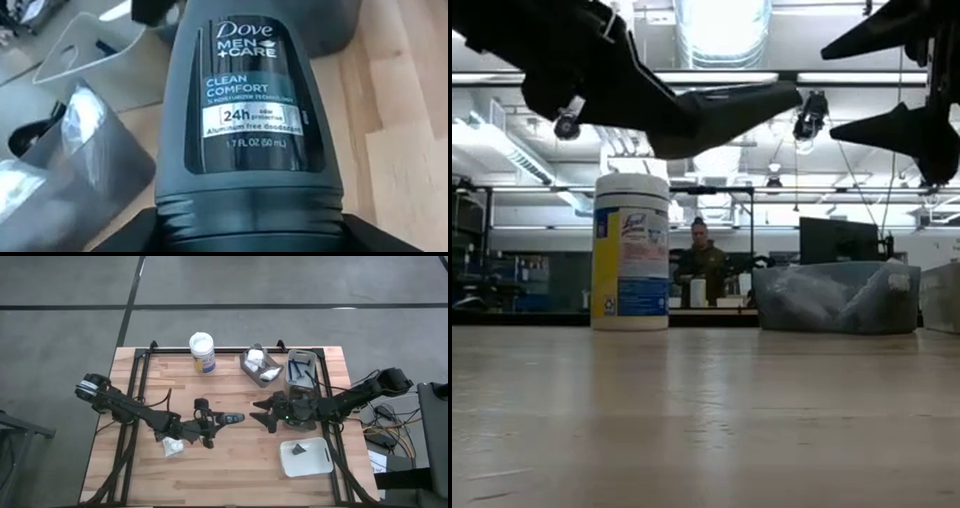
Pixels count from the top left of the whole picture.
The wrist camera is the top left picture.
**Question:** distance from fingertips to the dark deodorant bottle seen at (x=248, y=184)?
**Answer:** About 25 millimeters from the dark deodorant bottle seen at (x=248, y=184).

